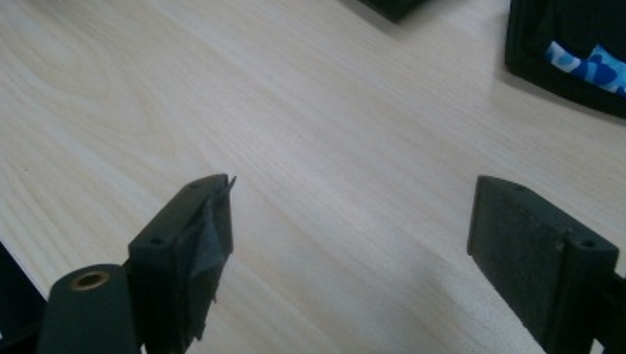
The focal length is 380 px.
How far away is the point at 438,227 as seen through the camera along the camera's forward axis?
130 millimetres

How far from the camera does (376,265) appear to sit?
12.6cm

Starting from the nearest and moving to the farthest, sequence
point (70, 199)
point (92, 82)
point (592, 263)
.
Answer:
point (592, 263) → point (70, 199) → point (92, 82)

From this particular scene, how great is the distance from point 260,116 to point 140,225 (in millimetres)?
61

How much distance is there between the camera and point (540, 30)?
0.154 metres

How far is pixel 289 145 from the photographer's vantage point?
0.147 meters

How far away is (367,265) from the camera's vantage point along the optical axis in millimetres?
126

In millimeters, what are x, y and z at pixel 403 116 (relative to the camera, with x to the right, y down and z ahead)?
(36, -24, 149)

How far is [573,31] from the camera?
15.2 centimetres

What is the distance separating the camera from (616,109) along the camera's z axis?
144 mm

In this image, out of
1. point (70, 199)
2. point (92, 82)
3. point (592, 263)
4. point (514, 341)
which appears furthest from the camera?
point (92, 82)

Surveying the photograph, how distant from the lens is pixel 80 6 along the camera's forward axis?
187 mm

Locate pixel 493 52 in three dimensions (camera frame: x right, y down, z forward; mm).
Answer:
(78, -54, 160)

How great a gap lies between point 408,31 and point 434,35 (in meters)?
0.011

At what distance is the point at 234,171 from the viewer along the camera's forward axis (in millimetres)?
144

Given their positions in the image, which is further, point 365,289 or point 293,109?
point 293,109

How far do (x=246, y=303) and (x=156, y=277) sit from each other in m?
0.064

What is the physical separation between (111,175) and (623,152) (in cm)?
19.4

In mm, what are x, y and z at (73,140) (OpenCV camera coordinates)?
(-98, -15, 154)

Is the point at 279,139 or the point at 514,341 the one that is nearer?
the point at 514,341

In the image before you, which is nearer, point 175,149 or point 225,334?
point 225,334

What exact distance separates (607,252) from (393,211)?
0.239 feet

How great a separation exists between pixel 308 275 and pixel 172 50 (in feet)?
0.390
